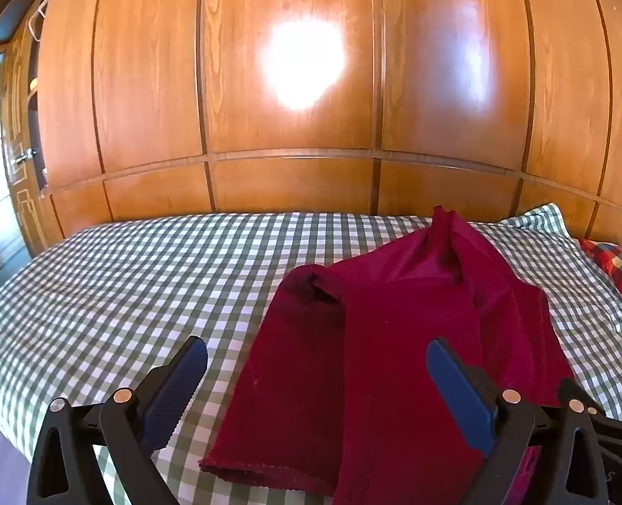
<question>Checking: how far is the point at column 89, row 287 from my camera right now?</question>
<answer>Roughly 0.380 meters.</answer>
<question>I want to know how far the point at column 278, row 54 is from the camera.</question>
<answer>I'd estimate 0.480 meters.</answer>
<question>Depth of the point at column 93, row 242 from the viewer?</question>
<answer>That's 0.509 meters.</answer>
